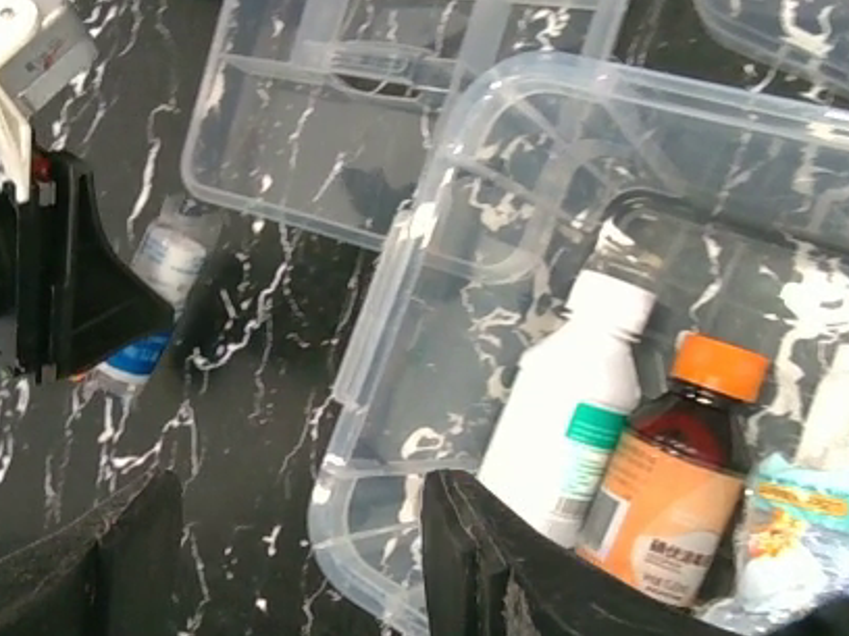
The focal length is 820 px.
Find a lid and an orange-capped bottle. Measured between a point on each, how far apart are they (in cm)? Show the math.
Lid: pixel (710, 362), depth ≈ 27.3 cm
Orange-capped bottle: pixel (669, 491), depth ≈ 26.9 cm
Offset in the image plane ≈ 4.5 cm
Depth offset = 27.3 - 26.9 = 0.4 cm
Straight-line distance = sqrt(offset in the image plane^2 + depth offset^2) = sqrt(4.5^2 + 0.4^2) = 4.5 cm
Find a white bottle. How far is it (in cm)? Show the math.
Location: (573, 402)
Edge pixels: (517, 377), (623, 426)
Span in the image = sqrt((623 - 517)^2 + (426 - 377)^2) = 117 px
Actual span ≈ 4.1 cm
Depth = focal length * actual span / span in the image = 820 * 4.1 / 117 = 28.7 cm
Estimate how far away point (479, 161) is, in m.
0.240
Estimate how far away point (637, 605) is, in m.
0.082
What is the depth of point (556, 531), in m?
0.295
